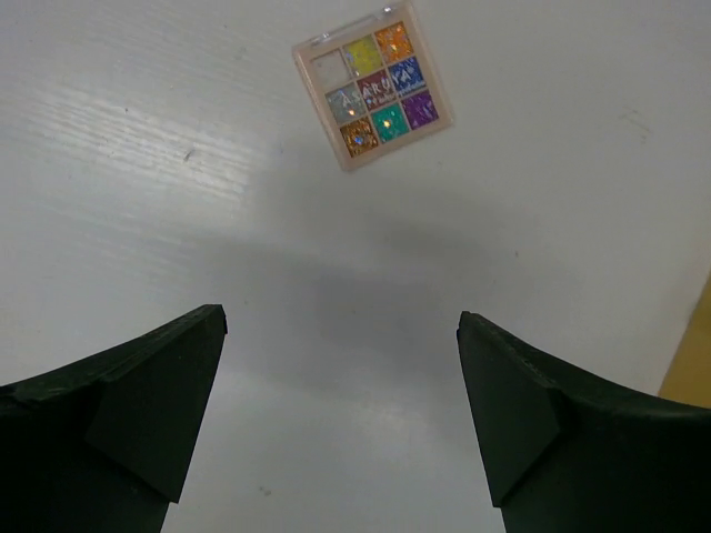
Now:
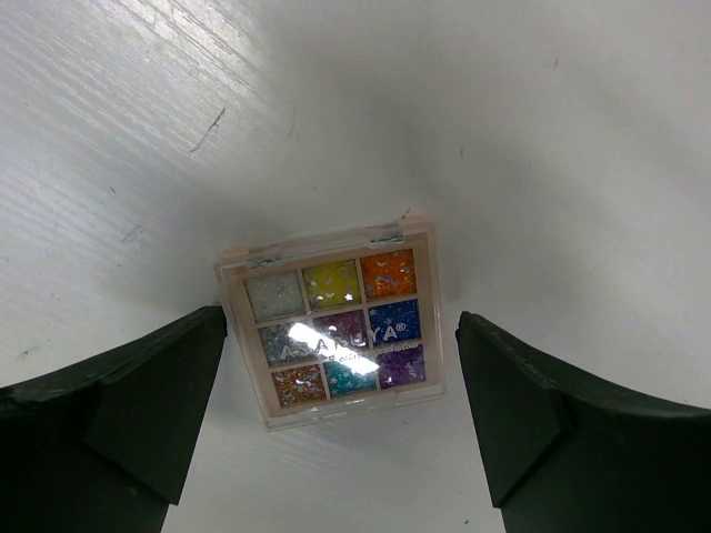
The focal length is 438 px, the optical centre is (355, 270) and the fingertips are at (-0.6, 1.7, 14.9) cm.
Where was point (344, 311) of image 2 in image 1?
[374, 72]
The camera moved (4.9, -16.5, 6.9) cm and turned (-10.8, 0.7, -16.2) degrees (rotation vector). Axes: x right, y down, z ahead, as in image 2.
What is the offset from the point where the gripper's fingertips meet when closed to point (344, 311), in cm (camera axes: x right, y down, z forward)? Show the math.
Same point in image 1: (374, 72)
Lens distortion: small
Without the rotation = (374, 72) rotated by (10.8, -0.7, 16.2) degrees = (443, -22)
Parallax in y = -22 - 311 = -333 px
Pixels from centre = -22 - 270 = -292 px
Depth = (focal length * move down - pixels from centre * move ahead) / parallax = (438 * (-16.5) - (-292) * 6.9) / (-333) = (-7227 - (-2014.8)) / (-333) = -5212.2 / (-333) = 15.7 cm
Right of the camera = (x - centre x) * depth / focal length = (344 - 355) * 15.7 / 438 = -0.4 cm
Down from the camera = (y - centre y) * depth / focal length = (311 - 270) * 15.7 / 438 = 1.5 cm
Offset = (right, down, depth) - fingertips = (-0.4, 1.5, 15.7) - (-0.6, 1.7, 14.9) = (0.2, -0.2, 0.8) cm
Would closing now pinch that exact spot? maybe
